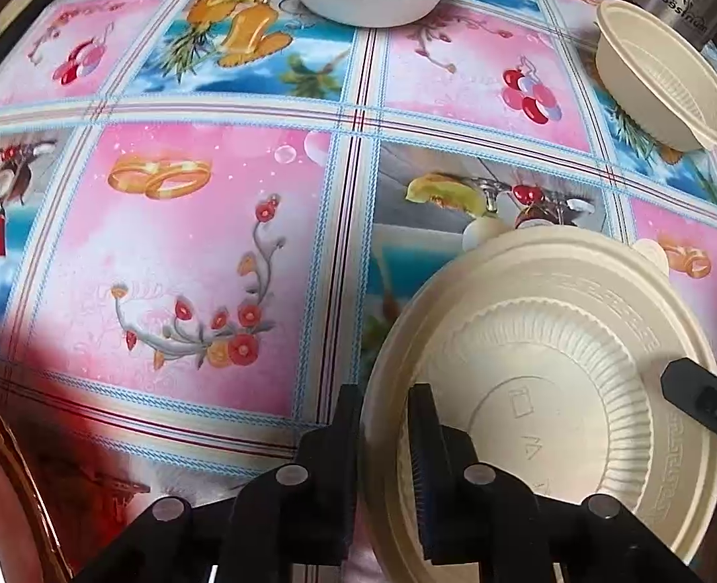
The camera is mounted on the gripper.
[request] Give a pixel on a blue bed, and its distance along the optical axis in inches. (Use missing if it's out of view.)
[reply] missing
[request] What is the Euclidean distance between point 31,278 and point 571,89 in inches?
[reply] 12.8
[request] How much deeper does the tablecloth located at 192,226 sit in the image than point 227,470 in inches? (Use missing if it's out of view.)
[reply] 1.1
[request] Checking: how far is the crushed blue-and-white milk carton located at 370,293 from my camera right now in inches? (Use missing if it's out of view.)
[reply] missing
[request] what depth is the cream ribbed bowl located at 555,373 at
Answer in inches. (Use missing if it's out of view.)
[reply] 5.7
